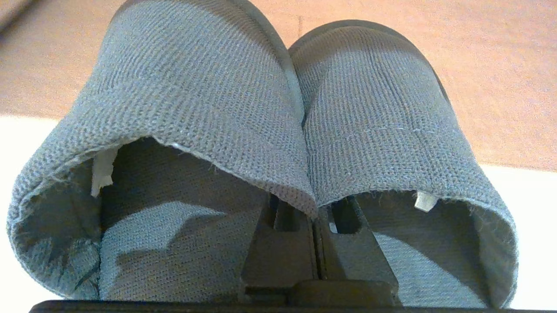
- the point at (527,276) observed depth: 213 mm
